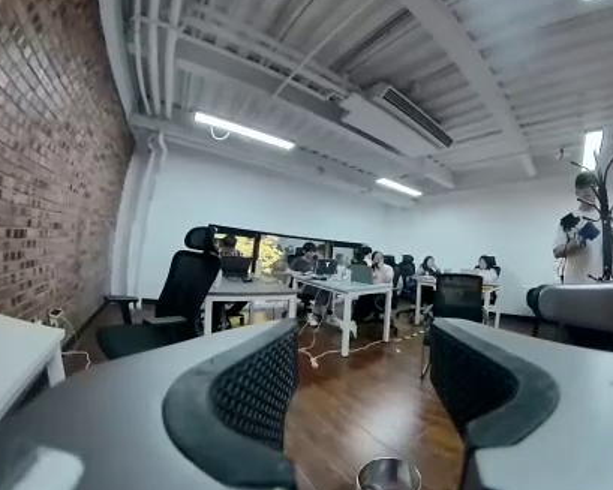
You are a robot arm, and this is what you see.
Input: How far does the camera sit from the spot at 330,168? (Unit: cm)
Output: Approximately 403.0 cm
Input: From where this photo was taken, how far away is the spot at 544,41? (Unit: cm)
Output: Approximately 70.6 cm
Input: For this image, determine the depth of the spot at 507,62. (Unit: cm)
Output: Approximately 111.0 cm
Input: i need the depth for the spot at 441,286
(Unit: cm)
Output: Approximately 201.4 cm
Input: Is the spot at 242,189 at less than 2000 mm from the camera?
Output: No
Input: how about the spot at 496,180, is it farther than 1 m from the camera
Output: Yes
